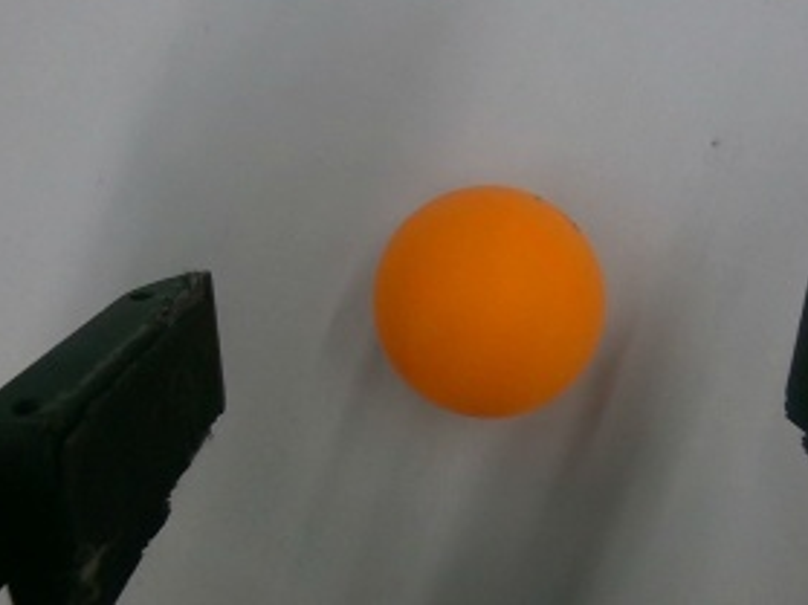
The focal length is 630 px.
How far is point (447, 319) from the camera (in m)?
0.10
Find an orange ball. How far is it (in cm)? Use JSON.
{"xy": [487, 296], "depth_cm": 10.2}
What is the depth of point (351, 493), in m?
0.14
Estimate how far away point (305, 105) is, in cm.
15.0
